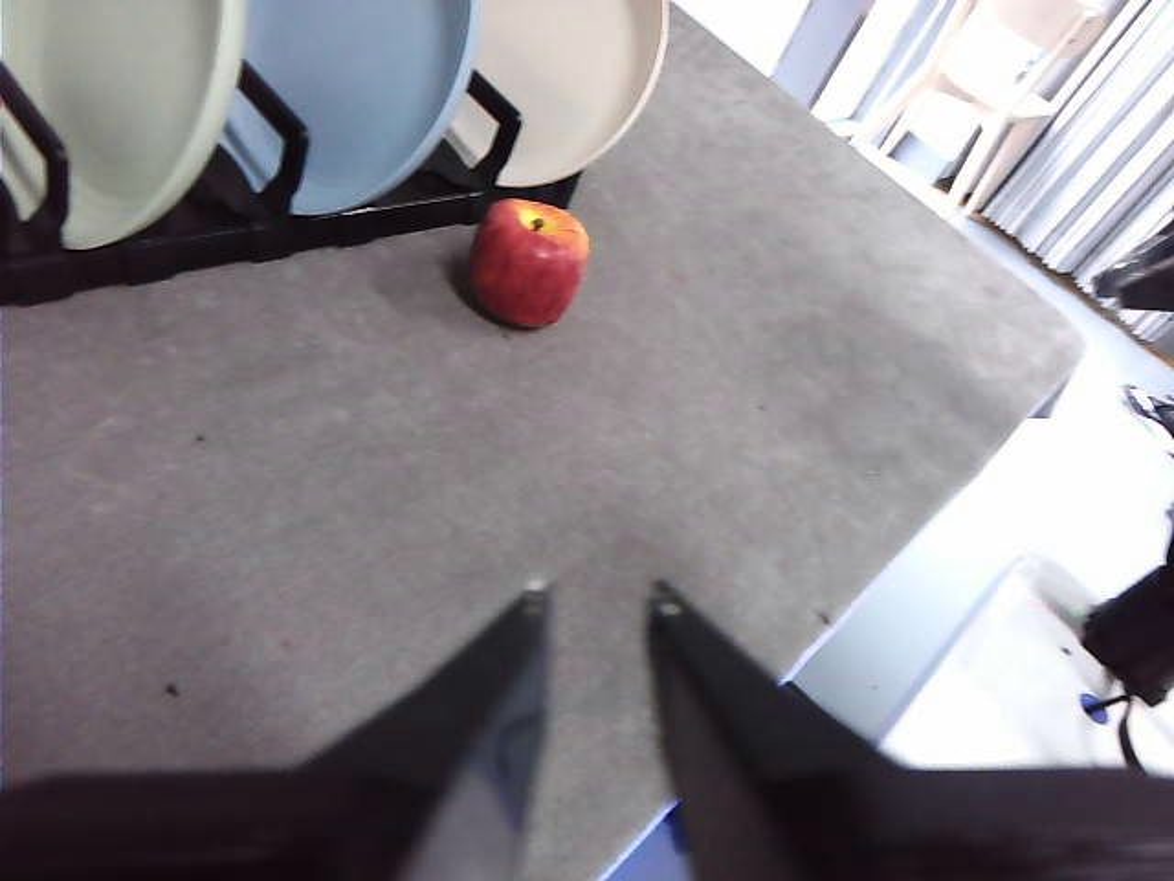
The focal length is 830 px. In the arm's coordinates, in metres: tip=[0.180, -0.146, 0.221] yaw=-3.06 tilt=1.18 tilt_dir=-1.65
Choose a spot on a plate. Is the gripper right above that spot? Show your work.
Plate: pixel (132, 78)
Spot straight below the gripper: below the picture
Offset right in the picture ≈ -0.195 m
Offset up in the picture ≈ 0.338 m
Picture right, in the arm's axes = (cos(yaw), sin(yaw)) = (cos(-3.06), sin(-3.06)) = (-0.997, -0.082)
Picture up, in the arm's axes = (-sin(yaw), cos(yaw)) = (0.082, -0.997)
Move = offset right × picture right + offset up × picture up = -0.195 × (-0.997, -0.082) + 0.338 × (0.082, -0.997) = (0.222, -0.321) m
Goal = tip + move = (0.180, -0.146) + (0.222, -0.321) = (0.402, -0.467) m
Distance to move = √(0.222² + (-0.321)²) = 0.390 m
Lined up (within 0.02 m)? 0.390 ≥ 0.02, so no
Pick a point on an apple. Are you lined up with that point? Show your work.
Apple: pixel (532, 246)
Spot straight below the gripper: below the picture
Offset right in the picture ≈ 0.015 m
Offset up in the picture ≈ 0.347 m
Picture right, in the arm's axes = (cos(yaw), sin(yaw)) = (cos(-3.06), sin(-3.06)) = (-0.997, -0.082)
Picture up, in the arm's axes = (-sin(yaw), cos(yaw)) = (0.082, -0.997)
Move = offset right × picture right + offset up × picture up = 0.015 × (-0.997, -0.082) + 0.347 × (0.082, -0.997) = (0.013, -0.347) m
Goal = tip + move = (0.180, -0.146) + (0.013, -0.347) = (0.193, -0.493) m
Distance to move = √(0.013² + (-0.347)²) = 0.347 m
Lined up (within 0.02 m)? 0.347 ≥ 0.02, so no
